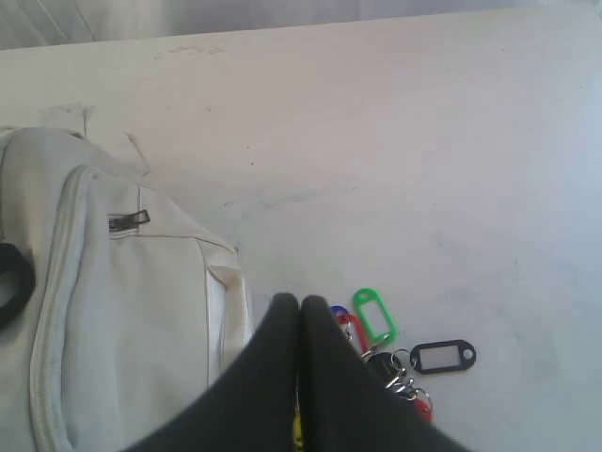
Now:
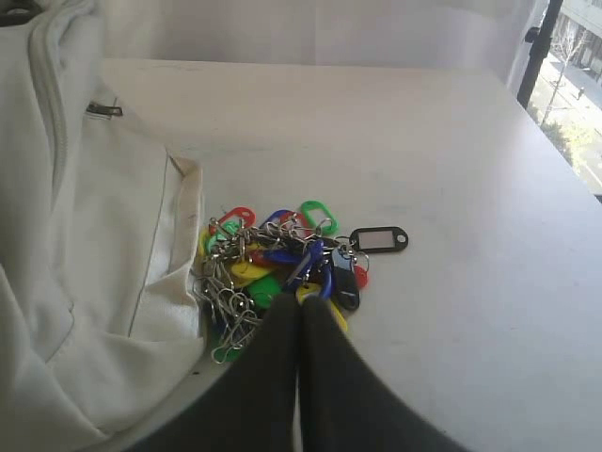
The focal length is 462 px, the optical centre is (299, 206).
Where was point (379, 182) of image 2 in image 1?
[441, 248]
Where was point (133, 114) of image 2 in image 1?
[161, 207]
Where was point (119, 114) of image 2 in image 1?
[146, 220]
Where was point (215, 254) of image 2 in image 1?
hidden
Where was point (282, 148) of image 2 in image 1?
[327, 193]
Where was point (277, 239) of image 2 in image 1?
hidden
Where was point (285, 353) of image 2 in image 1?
on the gripper
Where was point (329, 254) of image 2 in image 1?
hidden
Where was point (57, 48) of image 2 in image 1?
[63, 410]
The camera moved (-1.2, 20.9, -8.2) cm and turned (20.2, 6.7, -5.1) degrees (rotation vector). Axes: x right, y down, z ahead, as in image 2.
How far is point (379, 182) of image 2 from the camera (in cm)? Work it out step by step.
Match in image 1: (441, 248)
Lens distortion: small
Corrected for the turn = (441, 248) rotated by (-20.2, -6.7, 5.1) degrees = (383, 433)
Shift in y = 433 - 182 = 251 px
Pixels from centre = 433 - 206 = 227 px
Depth = (focal length * move down - pixels from centre * move ahead) / shift = (462 * 20.9 - 227 * (-8.2)) / 251 = (9655.8 - (-1861.4)) / 251 = 11517.2 / 251 = 45.9 cm
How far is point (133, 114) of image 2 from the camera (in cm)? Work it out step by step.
Match in image 1: (161, 207)
Lens distortion: small
Corrected for the turn = (161, 207) rotated by (-20.2, -6.7, 5.1) degrees = (81, 364)
Shift in y = 364 - 114 = 250 px
Pixels from centre = 364 - 206 = 158 px
Depth = (focal length * move down - pixels from centre * move ahead) / shift = (462 * 20.9 - 158 * (-8.2)) / 250 = (9655.8 - (-1295.6)) / 250 = 10951.4 / 250 = 43.8 cm
